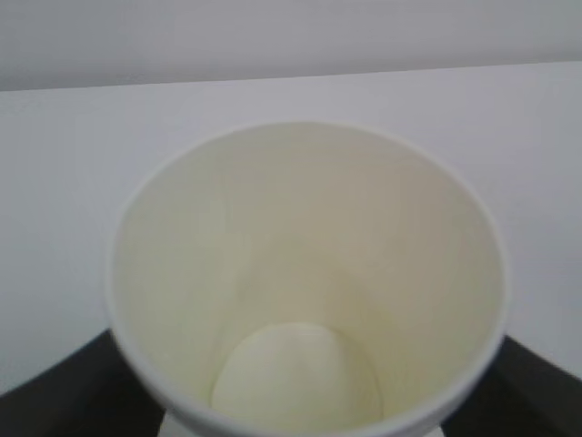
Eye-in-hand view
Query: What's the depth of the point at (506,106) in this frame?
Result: 34.0 cm
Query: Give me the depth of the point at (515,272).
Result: 20.0 cm
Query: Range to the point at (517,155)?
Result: 28.3 cm
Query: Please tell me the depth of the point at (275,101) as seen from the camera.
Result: 32.3 cm
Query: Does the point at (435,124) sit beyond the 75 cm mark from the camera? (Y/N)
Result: N
